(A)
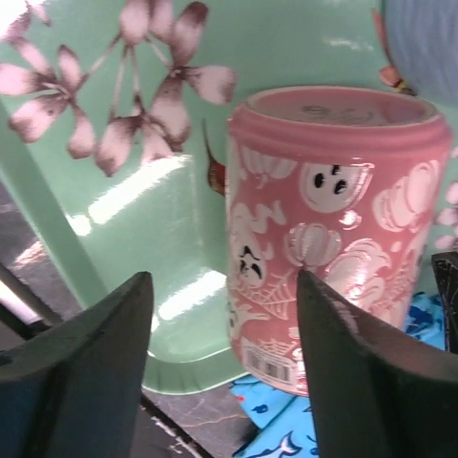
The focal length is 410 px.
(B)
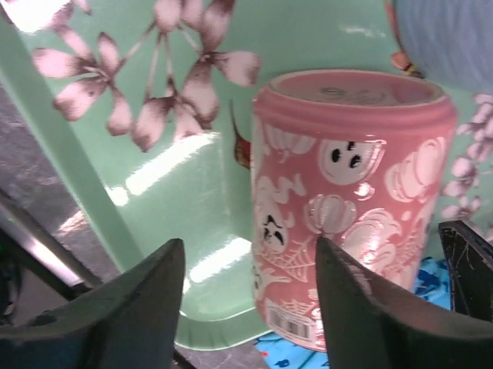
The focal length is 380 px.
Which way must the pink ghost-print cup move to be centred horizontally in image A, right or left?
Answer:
left
